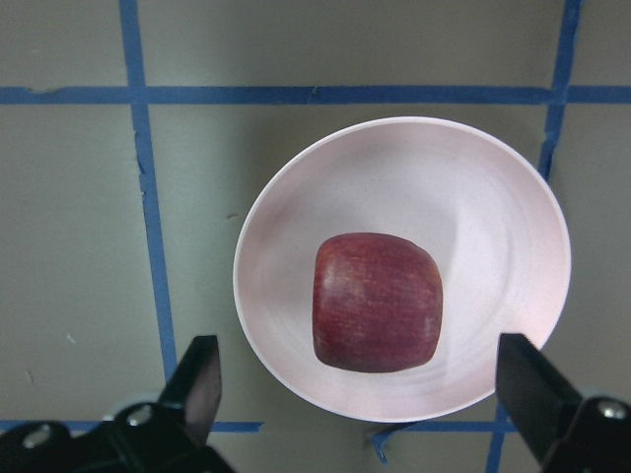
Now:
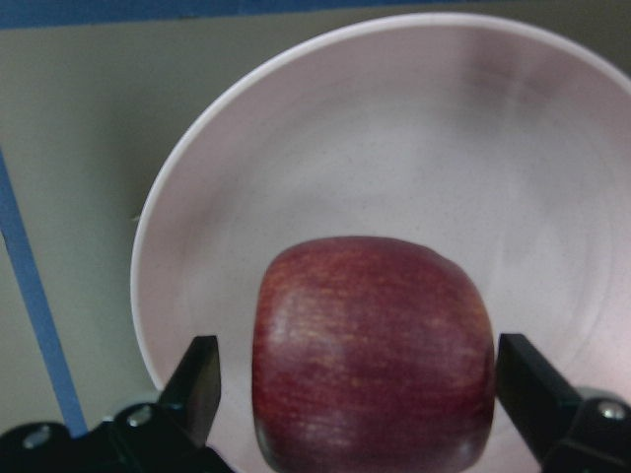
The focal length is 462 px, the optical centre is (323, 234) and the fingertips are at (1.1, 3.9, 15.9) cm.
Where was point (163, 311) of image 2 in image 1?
[245, 276]
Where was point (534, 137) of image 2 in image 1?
[474, 181]
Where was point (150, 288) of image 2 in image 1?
[241, 259]
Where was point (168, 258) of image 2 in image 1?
[254, 242]
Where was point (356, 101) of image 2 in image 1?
[372, 153]
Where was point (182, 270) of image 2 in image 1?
[260, 250]
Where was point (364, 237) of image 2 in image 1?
[374, 233]
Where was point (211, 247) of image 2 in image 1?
[277, 236]
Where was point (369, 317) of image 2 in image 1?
[378, 271]
